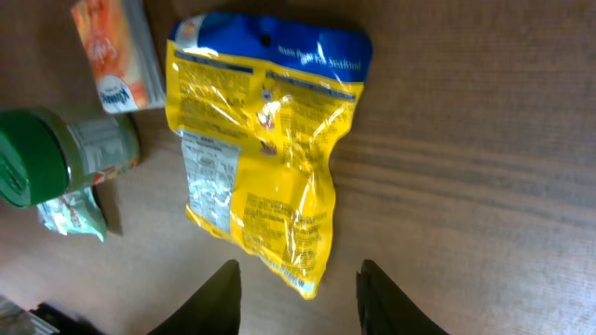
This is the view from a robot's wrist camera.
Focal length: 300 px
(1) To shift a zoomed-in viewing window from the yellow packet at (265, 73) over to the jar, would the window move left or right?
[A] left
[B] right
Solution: A
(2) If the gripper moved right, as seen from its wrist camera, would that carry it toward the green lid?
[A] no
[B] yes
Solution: A
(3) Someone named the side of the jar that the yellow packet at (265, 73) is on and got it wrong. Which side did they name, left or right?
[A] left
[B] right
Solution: A
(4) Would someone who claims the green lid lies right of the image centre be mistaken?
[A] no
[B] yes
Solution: B
